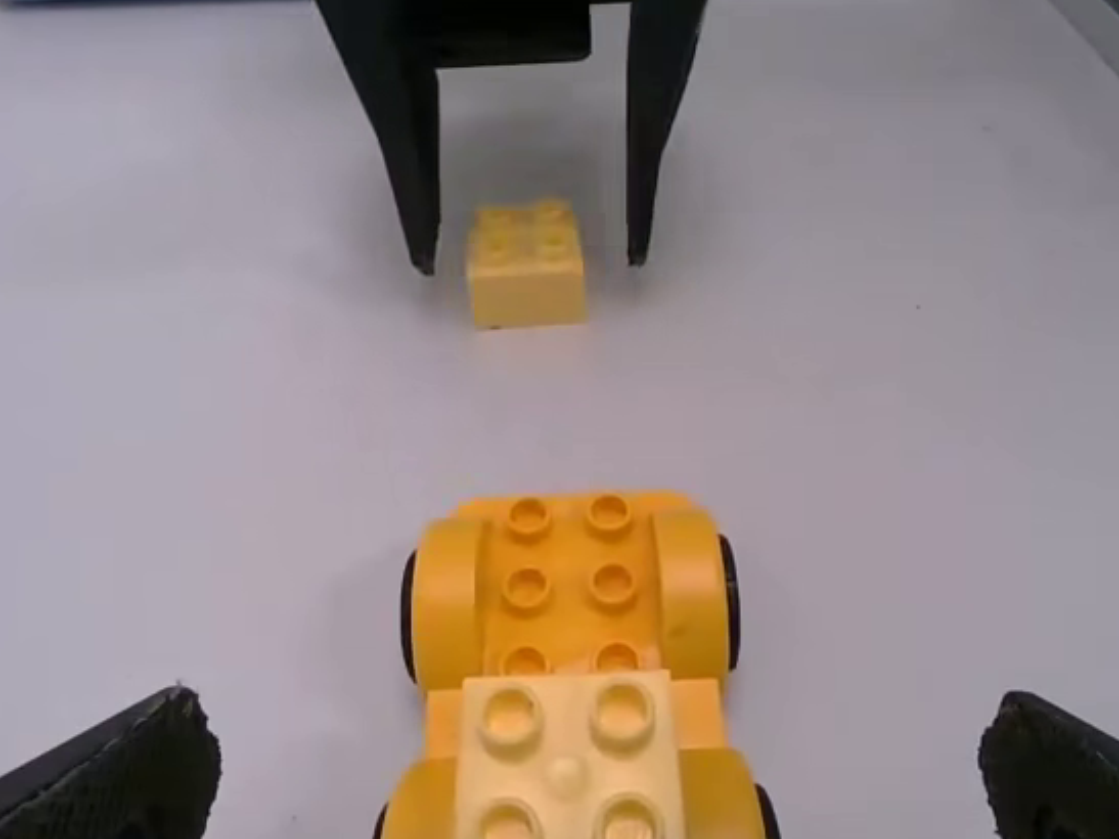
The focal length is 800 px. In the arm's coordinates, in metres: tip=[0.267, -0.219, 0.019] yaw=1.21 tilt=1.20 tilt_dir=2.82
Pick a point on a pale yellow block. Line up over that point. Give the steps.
Pale yellow block: at (569, 811)
Where the gripper would land: (608, 796)
Gap right in the picture ~ -0.006 m
Gap up in the picture ~ -0.002 m
Picture right, in the arm's axes = (cos(yaw), sin(yaw)) = (cos(1.21), sin(1.21)) = (0.353, 0.936)
Picture up, in the arm's axes = (-sin(yaw), cos(yaw)) = (-0.936, 0.353)
Move = gap right * picture right + gap up * picture up = -0.006 * (0.353, 0.936) + (-0.002) * (-0.936, 0.353) = (0.000, -0.006) m
New position = tip + move = (0.267, -0.219) + (0.000, -0.006) = (0.267, -0.225) m
Distance to move = sqrt(0.000**2 + (-0.006)**2) = 0.006 m
Lined up before the move (within 0.02 m)? 0.006 < 0.02, so yes
